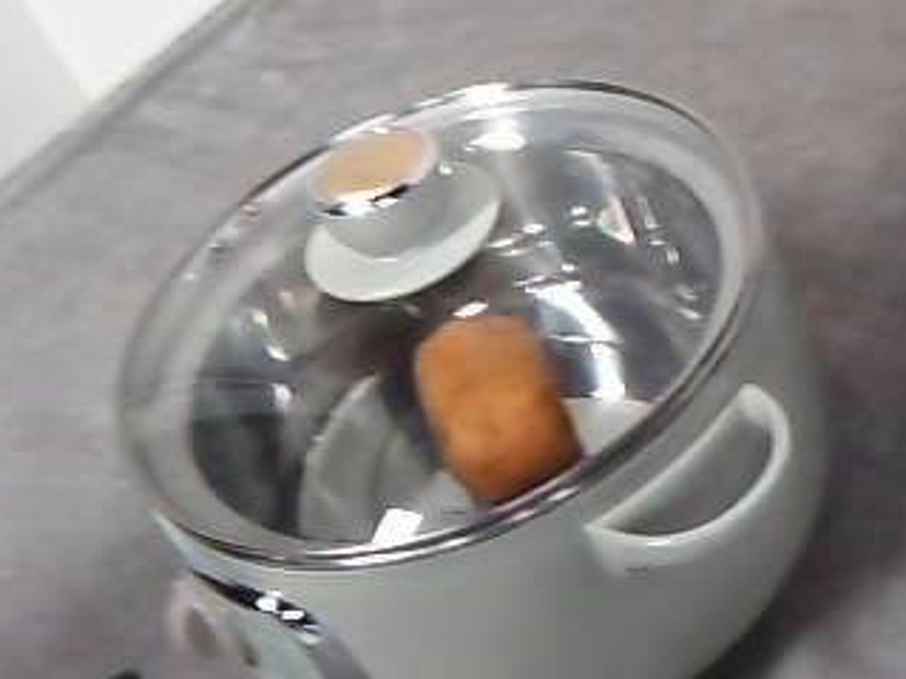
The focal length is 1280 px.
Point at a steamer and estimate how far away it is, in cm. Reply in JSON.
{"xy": [646, 629], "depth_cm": 41.3}
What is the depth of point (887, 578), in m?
0.486
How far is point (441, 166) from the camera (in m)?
0.422
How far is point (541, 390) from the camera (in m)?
0.480
